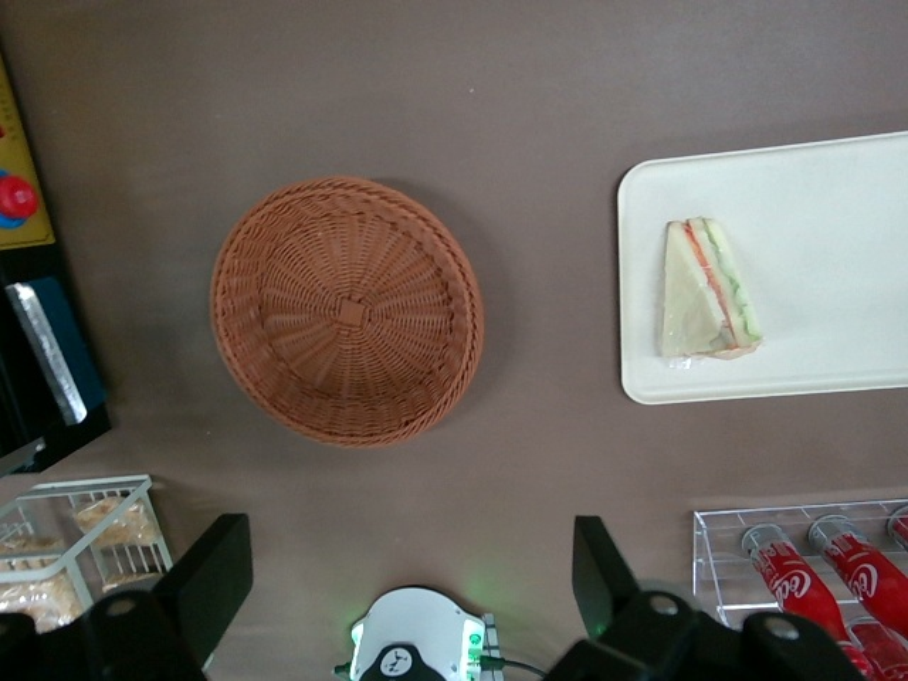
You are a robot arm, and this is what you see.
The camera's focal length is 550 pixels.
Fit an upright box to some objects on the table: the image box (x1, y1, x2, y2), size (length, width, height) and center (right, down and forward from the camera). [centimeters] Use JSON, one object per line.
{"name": "round wicker basket", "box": [211, 177, 484, 447], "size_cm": [28.4, 28.3, 5.9], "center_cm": [-11.2, -2.7, 60.4]}

